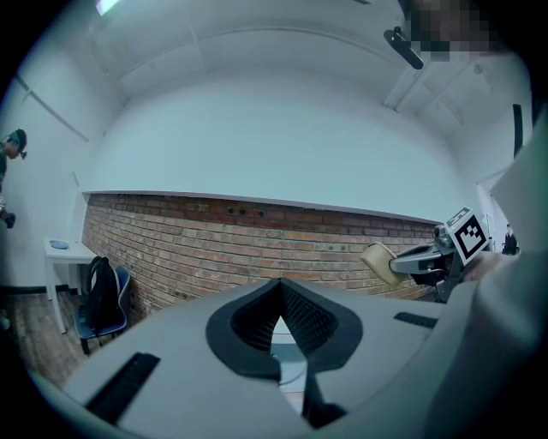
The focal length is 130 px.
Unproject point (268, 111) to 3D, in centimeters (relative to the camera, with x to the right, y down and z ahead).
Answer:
(-4.9, -79.1, 80.5)

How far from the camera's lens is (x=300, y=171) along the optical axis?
2.336 feet

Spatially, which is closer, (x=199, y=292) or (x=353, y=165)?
(x=199, y=292)

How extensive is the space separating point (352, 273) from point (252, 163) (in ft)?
3.038

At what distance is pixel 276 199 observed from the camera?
676 millimetres

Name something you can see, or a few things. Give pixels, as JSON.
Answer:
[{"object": "container", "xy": [378, 261]}]

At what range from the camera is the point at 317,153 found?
744 mm

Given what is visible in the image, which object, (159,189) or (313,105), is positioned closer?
(159,189)

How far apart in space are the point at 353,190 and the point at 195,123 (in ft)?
4.010

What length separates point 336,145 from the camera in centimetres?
76.6

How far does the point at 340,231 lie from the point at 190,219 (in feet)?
3.238

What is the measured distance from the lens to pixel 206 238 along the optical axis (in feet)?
2.459

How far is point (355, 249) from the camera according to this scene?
75.6 centimetres

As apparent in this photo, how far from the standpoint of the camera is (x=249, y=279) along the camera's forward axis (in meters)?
0.705

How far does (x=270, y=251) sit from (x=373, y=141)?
1.168 m

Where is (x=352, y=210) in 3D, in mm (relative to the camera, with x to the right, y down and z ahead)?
(465, -44, 709)

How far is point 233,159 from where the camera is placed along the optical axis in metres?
0.714
